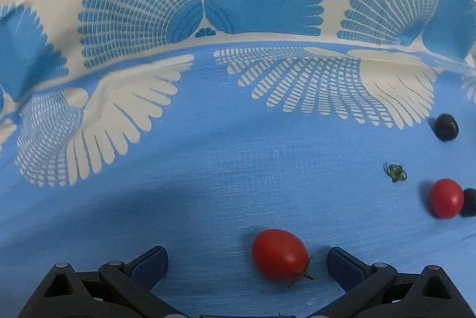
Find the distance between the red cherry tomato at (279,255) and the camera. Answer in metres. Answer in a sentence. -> Measured from the camera, the red cherry tomato at (279,255) is 0.128 metres away.
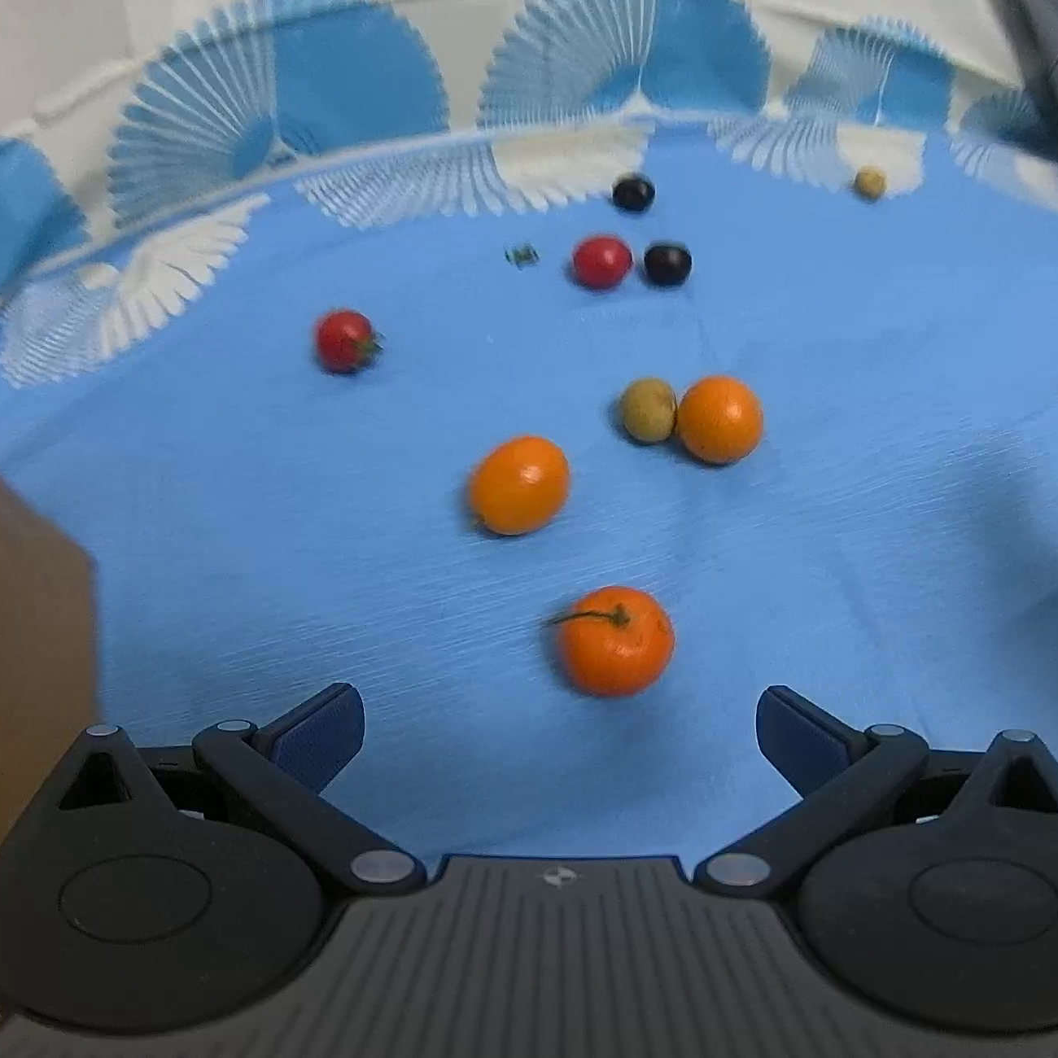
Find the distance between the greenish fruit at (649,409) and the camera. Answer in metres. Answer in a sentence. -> Measured from the camera, the greenish fruit at (649,409) is 0.253 metres away.
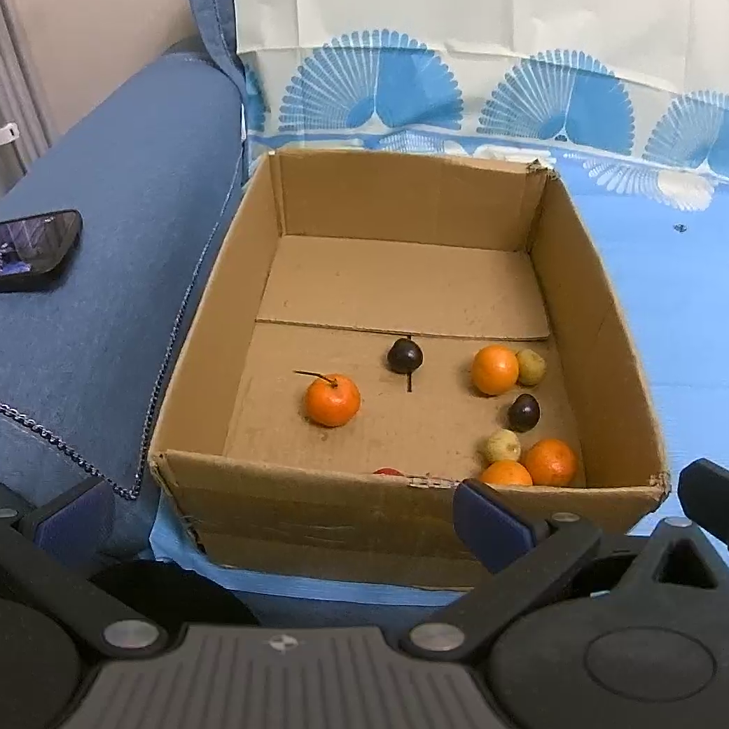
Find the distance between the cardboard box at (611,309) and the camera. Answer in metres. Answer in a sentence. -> Measured from the camera, the cardboard box at (611,309) is 0.311 metres away.
